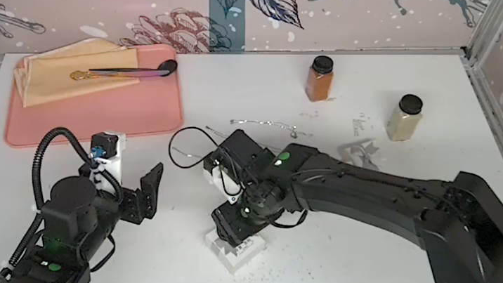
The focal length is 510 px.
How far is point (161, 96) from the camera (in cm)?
115.2
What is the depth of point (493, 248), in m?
0.515
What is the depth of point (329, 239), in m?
0.936
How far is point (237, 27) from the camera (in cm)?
122.6
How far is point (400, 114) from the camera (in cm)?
100.9
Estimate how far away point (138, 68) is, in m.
1.203
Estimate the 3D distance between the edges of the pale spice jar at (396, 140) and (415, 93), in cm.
11.0
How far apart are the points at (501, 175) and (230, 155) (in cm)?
63.1
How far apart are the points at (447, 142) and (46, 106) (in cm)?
86.6
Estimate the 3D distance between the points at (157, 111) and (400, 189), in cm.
65.1
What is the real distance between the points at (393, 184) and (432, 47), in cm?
82.8
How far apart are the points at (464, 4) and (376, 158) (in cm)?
45.8
